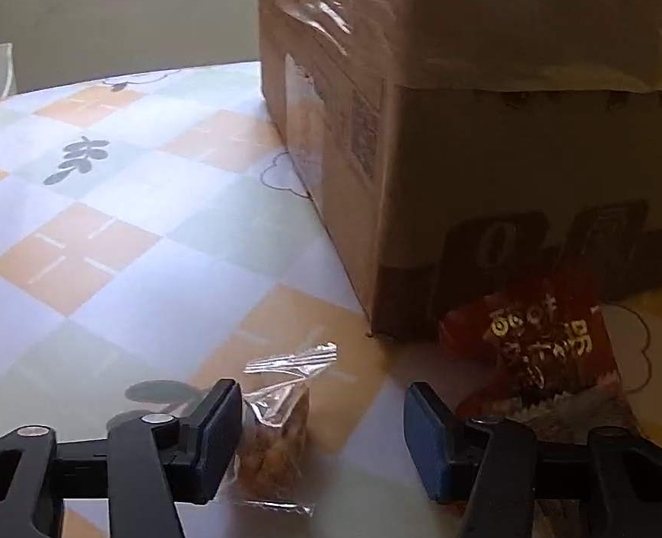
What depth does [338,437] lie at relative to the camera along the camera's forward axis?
0.16 m

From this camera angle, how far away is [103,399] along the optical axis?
0.17 m

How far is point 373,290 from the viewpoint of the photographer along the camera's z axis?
6.76 inches

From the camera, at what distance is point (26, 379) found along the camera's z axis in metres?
0.17

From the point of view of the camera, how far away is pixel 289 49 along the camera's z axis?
228 millimetres

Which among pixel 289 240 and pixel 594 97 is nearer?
pixel 594 97

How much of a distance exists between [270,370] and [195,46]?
1.28 m

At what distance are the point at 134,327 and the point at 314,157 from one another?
0.10 metres

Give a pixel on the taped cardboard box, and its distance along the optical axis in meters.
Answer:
[559,49], 0.123 meters

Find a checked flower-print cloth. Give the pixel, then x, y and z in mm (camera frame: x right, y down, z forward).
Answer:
(27, 240), at (-132, -12, 224)

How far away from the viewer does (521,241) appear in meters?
0.17

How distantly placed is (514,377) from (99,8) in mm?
1277

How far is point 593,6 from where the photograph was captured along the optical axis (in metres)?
0.12

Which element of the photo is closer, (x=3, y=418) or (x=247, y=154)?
(x=3, y=418)

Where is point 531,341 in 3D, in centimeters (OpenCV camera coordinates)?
(6.4, 2.3, 17.4)

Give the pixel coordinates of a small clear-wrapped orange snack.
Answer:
[272, 440]

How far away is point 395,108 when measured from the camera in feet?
0.43

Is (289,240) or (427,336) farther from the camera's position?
(289,240)

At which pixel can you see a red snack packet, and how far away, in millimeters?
(547, 354), 173 millimeters

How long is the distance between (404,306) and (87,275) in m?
0.12

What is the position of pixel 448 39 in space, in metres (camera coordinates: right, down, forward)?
(0.026, -0.051, 0.118)
